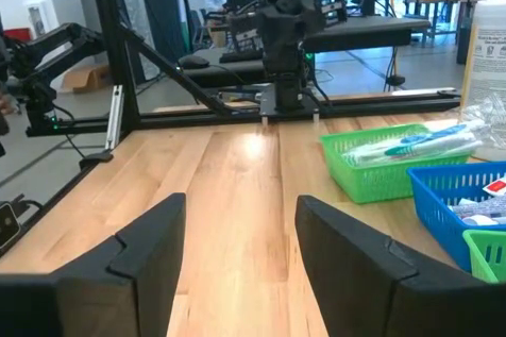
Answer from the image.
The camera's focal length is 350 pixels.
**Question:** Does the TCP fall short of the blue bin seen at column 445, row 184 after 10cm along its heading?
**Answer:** Yes.

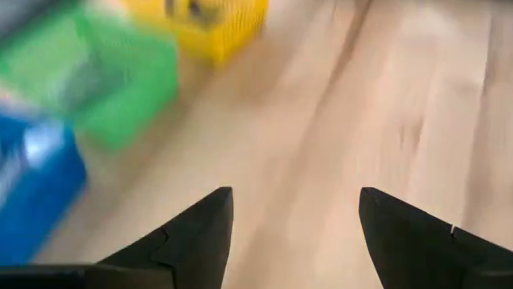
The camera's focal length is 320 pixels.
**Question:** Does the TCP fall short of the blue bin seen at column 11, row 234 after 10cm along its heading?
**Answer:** No.

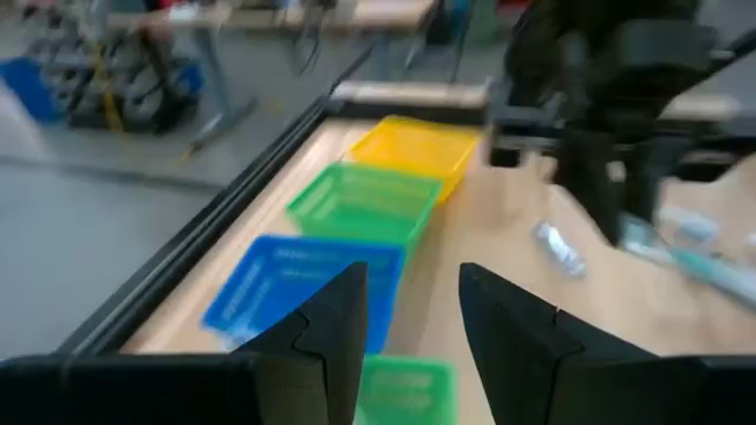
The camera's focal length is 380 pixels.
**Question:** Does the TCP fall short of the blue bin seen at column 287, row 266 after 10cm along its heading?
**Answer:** Yes.

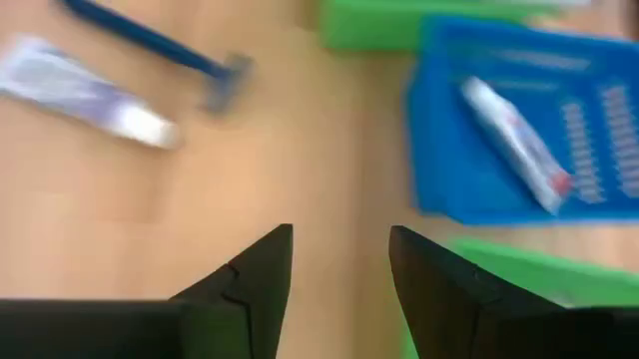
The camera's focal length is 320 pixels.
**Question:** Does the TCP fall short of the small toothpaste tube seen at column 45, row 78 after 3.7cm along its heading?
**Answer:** Yes.

